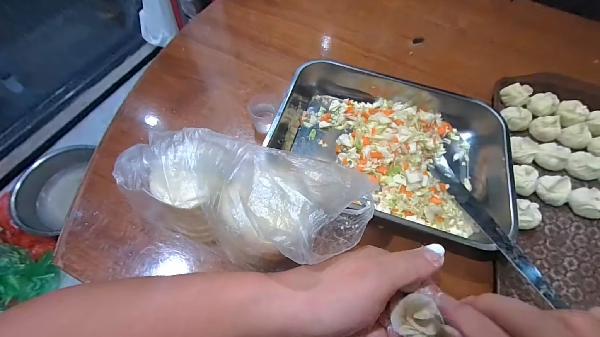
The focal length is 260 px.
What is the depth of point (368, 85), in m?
0.280
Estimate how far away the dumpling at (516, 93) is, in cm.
35.0
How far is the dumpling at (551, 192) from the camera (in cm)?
28.3
